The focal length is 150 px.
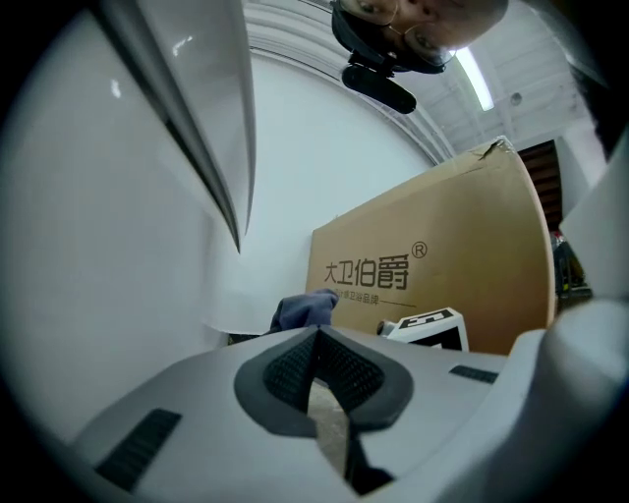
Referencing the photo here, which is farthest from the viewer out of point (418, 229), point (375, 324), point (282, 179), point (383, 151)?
point (383, 151)

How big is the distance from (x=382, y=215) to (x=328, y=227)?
0.297 meters

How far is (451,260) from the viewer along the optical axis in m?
0.201

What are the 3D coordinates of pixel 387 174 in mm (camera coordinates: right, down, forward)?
(674, -719, 1218)

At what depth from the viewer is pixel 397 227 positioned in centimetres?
32.0

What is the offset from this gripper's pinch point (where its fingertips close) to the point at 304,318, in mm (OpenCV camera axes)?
(-20, 19, 40)

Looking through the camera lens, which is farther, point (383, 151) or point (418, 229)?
point (383, 151)

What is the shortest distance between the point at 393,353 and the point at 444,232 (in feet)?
0.867

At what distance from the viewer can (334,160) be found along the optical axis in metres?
0.953

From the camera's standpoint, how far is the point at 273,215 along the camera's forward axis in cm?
72.3

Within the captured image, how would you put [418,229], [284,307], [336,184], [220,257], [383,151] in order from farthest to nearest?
[383,151]
[336,184]
[220,257]
[418,229]
[284,307]

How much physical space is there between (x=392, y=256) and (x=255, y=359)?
0.334 m

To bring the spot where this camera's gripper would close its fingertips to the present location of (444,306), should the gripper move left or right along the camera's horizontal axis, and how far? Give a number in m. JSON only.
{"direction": "right", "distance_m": 0.211}

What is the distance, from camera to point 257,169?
2.327 feet

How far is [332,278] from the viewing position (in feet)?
1.745

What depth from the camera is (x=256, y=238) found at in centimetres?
67.4

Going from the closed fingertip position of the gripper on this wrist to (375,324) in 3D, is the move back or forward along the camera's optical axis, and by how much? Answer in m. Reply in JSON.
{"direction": "forward", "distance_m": 0.209}

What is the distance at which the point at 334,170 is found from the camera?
0.937 metres

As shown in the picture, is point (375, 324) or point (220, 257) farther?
point (220, 257)

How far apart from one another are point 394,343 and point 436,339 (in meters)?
0.056

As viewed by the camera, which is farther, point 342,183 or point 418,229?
point 342,183

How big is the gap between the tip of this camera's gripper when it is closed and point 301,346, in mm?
32

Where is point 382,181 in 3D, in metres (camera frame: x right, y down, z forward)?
(0.586, -0.610, 1.159)

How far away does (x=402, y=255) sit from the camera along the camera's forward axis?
11.64 inches

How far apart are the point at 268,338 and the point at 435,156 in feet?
10.000

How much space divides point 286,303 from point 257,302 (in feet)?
1.860

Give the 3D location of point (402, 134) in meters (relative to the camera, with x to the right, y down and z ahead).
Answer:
(1.218, -1.644, 1.581)
